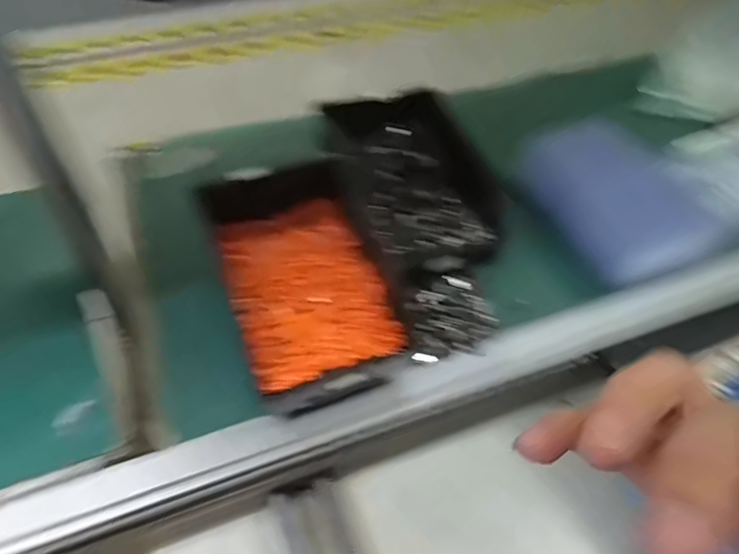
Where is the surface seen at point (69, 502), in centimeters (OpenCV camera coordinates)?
(-25.5, 19.1, 41.7)

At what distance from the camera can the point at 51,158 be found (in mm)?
477

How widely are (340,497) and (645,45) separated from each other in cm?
79.5

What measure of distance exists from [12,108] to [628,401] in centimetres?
49.5

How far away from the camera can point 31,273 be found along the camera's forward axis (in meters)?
0.678

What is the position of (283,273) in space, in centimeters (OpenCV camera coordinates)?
(-8.5, -0.3, 50.8)

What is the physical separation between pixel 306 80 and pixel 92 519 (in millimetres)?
1452

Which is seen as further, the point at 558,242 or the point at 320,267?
the point at 558,242

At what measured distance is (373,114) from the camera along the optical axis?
0.645m

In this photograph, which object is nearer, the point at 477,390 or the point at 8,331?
the point at 477,390

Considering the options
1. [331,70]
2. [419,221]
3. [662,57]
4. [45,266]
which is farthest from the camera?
[331,70]

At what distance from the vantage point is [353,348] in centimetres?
47.0

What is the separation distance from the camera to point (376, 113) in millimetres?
643

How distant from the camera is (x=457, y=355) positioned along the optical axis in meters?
0.519

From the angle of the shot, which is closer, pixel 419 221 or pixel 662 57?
pixel 419 221

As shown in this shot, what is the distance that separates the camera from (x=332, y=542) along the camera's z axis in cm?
49.5

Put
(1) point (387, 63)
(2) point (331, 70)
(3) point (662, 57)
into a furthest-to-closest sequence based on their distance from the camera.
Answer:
(2) point (331, 70) → (1) point (387, 63) → (3) point (662, 57)

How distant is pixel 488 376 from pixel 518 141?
2.347 ft

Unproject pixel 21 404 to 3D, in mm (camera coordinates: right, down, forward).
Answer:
(-453, 165, 644)

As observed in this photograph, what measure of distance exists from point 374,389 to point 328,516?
139 mm

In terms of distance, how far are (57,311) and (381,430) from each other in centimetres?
49.7

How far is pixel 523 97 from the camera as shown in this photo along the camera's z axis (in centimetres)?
97.3

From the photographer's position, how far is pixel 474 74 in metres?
1.079
